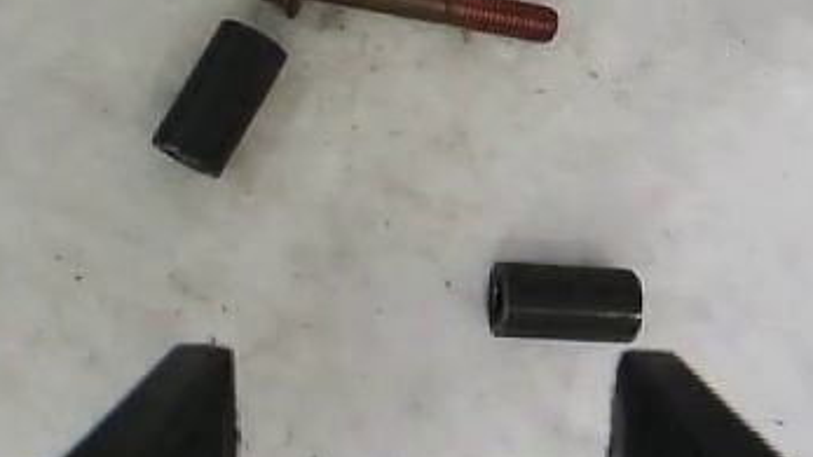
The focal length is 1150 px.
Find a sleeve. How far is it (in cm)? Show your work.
Position in the image: (563, 296)
Endpoints: (487, 299), (639, 306)
Size in the image = sqrt((639 - 487)**2 + (306 - 299)**2) = 152 px
Real size ~ 3.5 cm
Depth = focal length * real size / size in the image = 1150 * 3.5 / 152 = 26.5 cm
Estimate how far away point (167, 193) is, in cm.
26.9
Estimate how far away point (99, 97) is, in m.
0.270
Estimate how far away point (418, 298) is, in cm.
27.6
